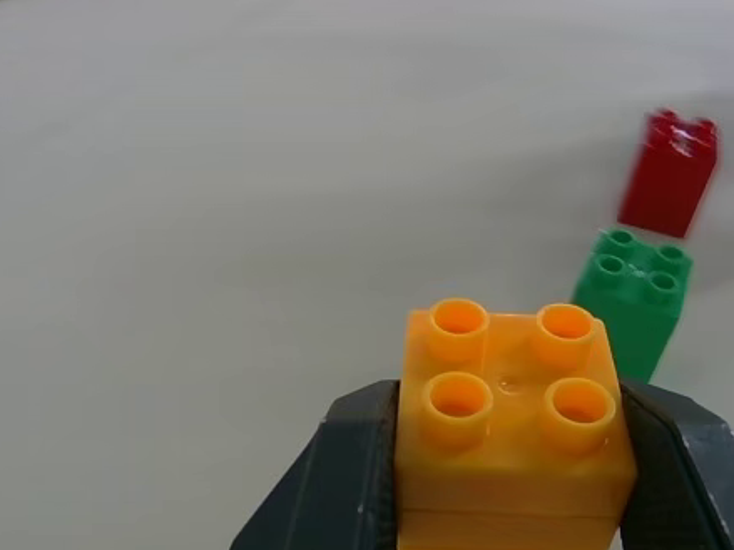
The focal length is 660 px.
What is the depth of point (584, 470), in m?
0.084
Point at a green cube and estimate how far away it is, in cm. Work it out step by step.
Location: (632, 281)
Edge pixels: (577, 283), (677, 323)
Apparent span = sqrt((677 - 577)**2 + (323 - 283)**2) = 108 px
Physical span ~ 3.0 cm
Distance from the camera = focal length * physical span / apparent span = 660 * 3.0 / 108 = 18.3 cm
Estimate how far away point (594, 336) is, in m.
0.097
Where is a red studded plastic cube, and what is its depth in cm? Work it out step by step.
Location: (677, 157)
Edge pixels: (653, 231), (688, 121)
Apparent span = sqrt((688 - 653)**2 + (231 - 121)**2) = 115 px
Physical span ~ 4.5 cm
Distance from the camera = focal length * physical span / apparent span = 660 * 4.5 / 115 = 25.8 cm
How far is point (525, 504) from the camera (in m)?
0.088
